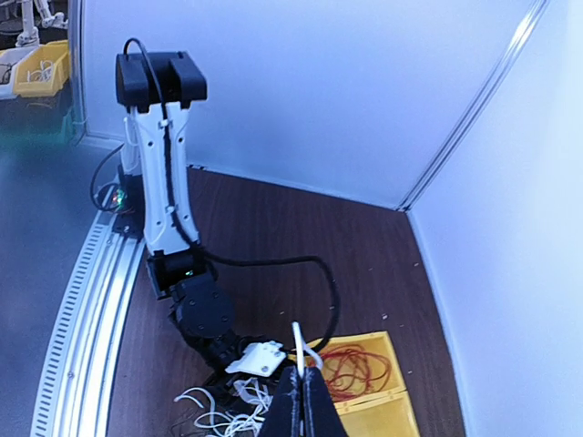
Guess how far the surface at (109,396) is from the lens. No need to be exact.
37 cm

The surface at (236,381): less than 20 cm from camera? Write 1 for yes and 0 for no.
0

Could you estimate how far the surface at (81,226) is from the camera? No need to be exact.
54 cm

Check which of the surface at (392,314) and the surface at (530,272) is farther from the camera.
the surface at (392,314)

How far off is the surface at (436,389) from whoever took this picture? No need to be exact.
56 cm

